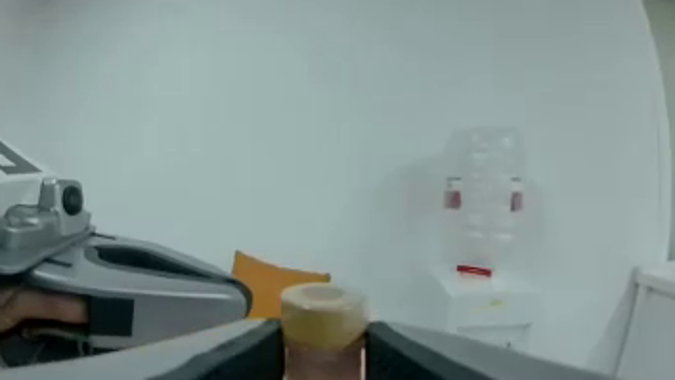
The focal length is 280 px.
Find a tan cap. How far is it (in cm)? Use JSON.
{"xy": [326, 317], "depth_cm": 9.7}
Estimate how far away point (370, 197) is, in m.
1.12
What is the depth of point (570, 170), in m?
0.95
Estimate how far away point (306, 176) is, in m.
1.17
